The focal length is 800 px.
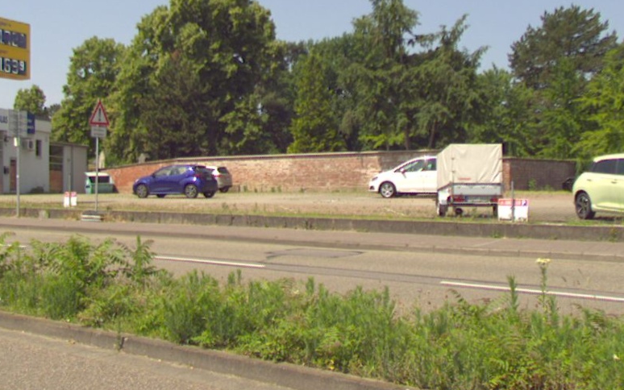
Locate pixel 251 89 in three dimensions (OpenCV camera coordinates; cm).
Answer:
(-485, -801, 6265)

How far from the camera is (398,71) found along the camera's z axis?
43.1 meters

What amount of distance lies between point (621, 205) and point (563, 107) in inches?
2301

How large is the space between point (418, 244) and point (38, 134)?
36.2 metres

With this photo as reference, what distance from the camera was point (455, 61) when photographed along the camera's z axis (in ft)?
141

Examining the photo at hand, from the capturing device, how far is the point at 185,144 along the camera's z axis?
174ft

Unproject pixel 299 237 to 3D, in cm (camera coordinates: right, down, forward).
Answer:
(-29, 89, 1775)

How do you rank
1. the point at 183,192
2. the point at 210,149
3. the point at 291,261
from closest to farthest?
the point at 291,261 → the point at 183,192 → the point at 210,149

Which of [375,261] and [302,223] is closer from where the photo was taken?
[375,261]

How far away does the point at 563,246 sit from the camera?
1534 centimetres

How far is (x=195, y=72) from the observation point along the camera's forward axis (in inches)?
2342

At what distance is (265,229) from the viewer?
2003cm

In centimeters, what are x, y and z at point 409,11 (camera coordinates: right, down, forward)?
(518, -960, 4362)

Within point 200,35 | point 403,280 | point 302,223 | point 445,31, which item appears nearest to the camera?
point 403,280

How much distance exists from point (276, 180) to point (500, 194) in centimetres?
2895

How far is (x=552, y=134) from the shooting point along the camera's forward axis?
74.6 metres

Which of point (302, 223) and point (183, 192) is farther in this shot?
point (183, 192)

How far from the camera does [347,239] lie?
56.2 ft

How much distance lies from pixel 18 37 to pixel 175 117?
23.8 meters

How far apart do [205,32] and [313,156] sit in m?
14.6

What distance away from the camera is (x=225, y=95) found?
60.9m

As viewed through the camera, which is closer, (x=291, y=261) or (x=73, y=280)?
(x=73, y=280)

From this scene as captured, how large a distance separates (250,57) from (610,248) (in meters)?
49.2
